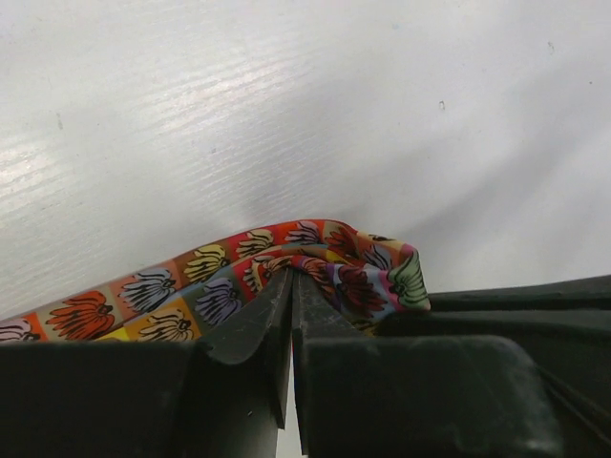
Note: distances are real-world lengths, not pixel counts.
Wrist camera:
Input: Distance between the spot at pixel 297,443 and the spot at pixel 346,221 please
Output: About 11.4cm
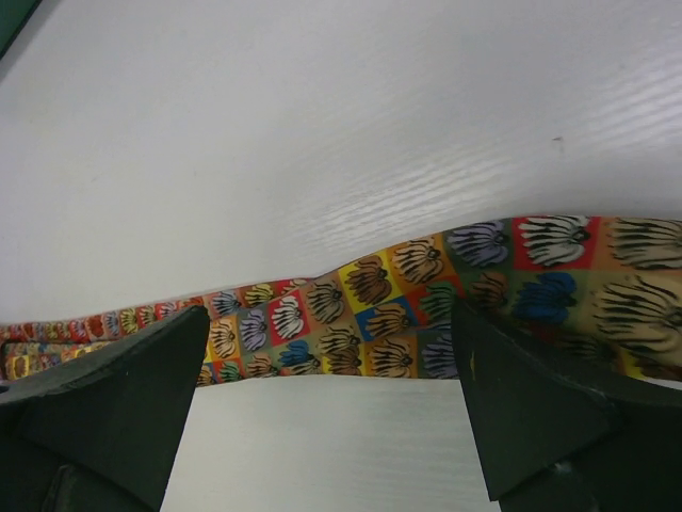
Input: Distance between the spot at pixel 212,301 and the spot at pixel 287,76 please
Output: About 11.5cm
